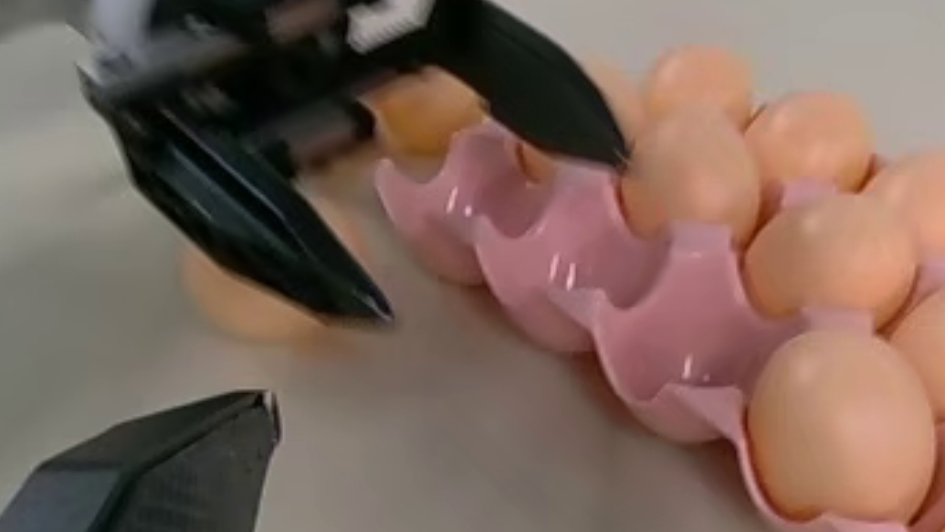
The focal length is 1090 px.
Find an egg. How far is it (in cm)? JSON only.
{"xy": [842, 431], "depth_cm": 23.0}
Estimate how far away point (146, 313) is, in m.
0.304
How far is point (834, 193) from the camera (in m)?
0.291
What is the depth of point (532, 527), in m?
0.253
